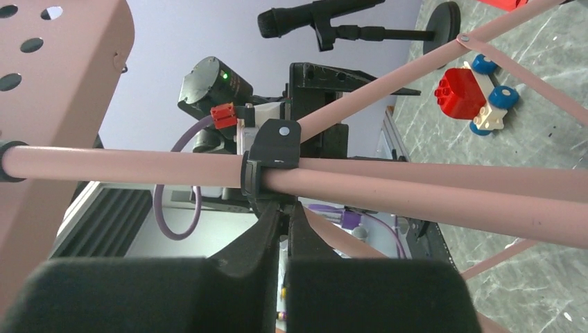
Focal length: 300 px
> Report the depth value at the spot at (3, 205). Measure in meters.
0.162
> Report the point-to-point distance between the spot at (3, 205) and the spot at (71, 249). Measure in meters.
3.393
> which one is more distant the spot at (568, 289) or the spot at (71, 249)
spot at (71, 249)
